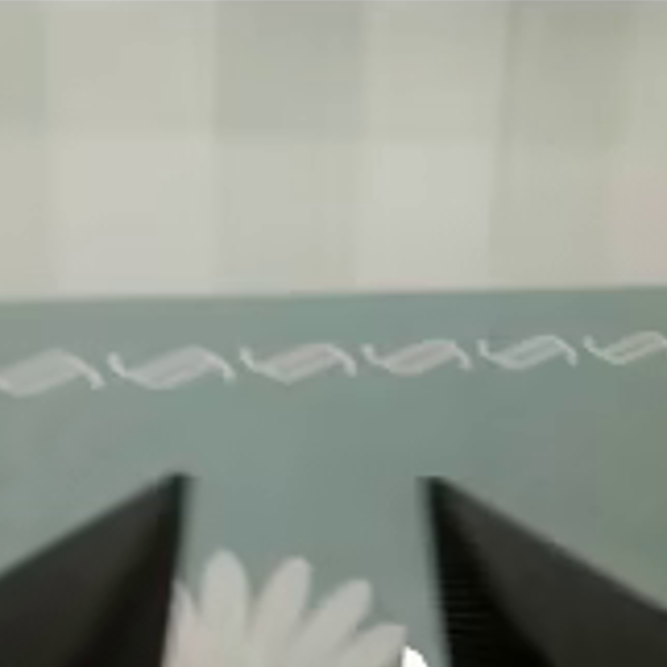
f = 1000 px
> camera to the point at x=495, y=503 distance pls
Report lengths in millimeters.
304 millimeters from the camera.
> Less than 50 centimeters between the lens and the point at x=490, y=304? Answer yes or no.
yes
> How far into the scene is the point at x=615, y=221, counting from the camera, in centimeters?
30 centimeters from the camera.
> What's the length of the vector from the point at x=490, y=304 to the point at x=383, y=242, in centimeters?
Looks like 4 centimeters.
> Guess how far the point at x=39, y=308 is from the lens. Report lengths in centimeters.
26 centimeters, roughly.
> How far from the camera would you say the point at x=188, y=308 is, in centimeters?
That's 27 centimeters.
